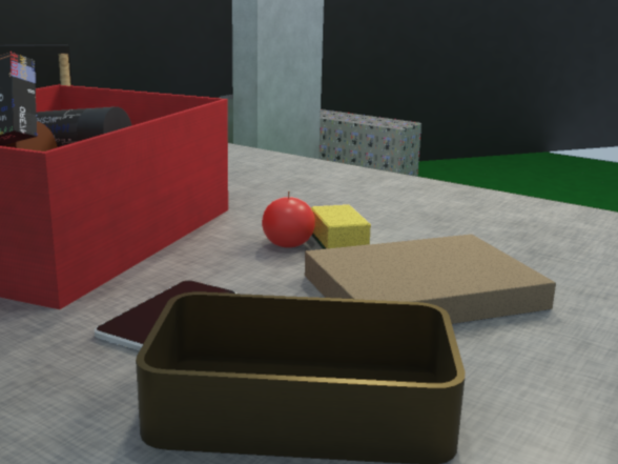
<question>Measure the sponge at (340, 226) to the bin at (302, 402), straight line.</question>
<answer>Approximately 443 mm.</answer>
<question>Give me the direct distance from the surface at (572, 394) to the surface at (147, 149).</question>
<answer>Approximately 555 mm.</answer>
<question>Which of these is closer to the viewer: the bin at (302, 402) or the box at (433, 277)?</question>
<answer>The bin.</answer>
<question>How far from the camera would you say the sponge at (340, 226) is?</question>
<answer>Approximately 963 mm.</answer>
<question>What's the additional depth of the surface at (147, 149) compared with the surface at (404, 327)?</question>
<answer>Approximately 235 mm.</answer>
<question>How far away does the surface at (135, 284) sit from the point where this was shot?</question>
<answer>Approximately 863 mm.</answer>
